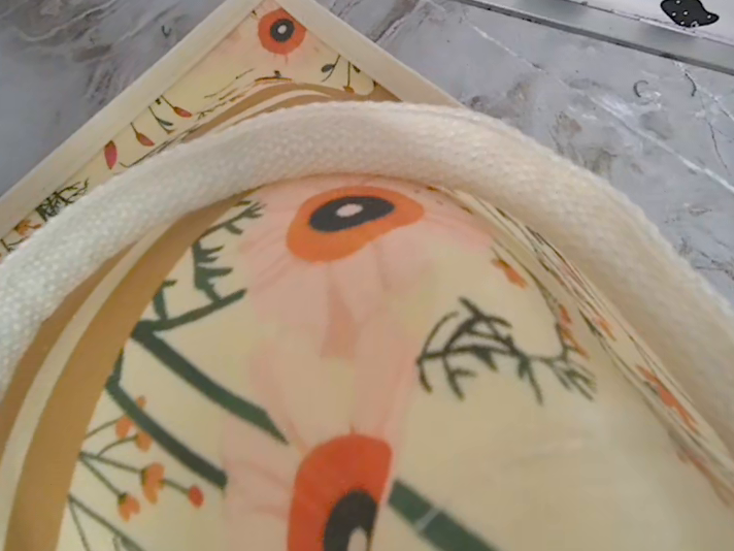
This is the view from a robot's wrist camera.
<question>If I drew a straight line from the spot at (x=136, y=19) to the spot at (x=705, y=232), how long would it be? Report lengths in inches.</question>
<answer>15.8 inches</answer>
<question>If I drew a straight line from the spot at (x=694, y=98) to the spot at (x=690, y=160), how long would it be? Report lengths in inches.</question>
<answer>1.9 inches</answer>
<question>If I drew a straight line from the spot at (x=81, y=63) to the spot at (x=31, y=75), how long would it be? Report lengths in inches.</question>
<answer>1.1 inches</answer>
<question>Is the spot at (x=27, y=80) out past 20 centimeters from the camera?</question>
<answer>Yes</answer>
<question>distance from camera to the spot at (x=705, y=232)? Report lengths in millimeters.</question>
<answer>479 millimeters</answer>
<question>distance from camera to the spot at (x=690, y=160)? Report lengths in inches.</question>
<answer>19.2 inches</answer>
